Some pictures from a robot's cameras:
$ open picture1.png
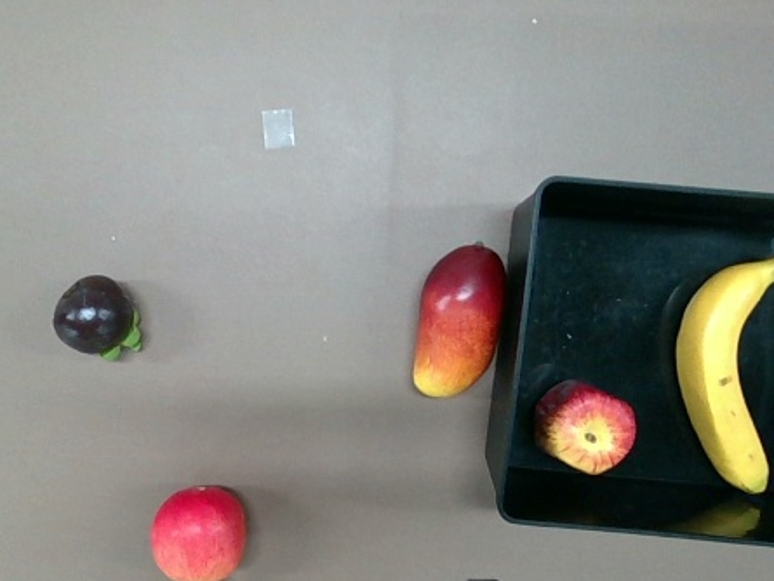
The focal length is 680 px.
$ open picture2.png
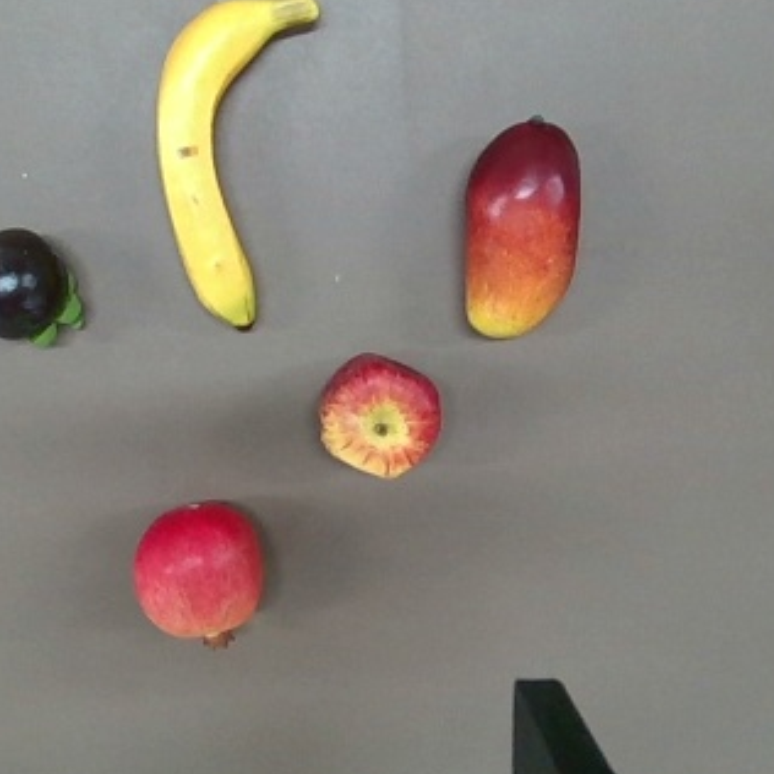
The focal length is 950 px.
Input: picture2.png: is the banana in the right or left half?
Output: left
